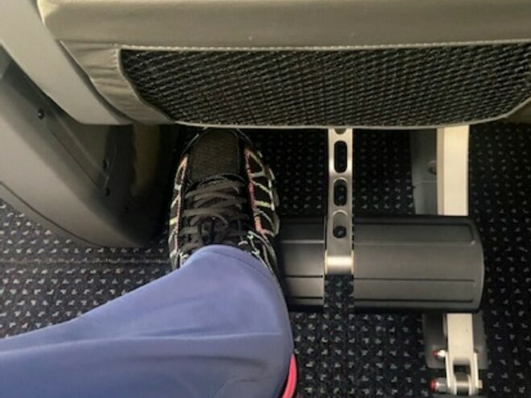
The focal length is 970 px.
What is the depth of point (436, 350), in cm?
93.9
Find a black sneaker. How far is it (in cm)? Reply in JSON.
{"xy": [228, 209], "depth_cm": 91.4}
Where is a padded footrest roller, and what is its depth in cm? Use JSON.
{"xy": [391, 263], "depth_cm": 85.6}
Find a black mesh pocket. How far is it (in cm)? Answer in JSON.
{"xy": [346, 82], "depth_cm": 67.7}
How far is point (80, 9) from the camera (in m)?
0.610
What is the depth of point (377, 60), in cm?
65.0
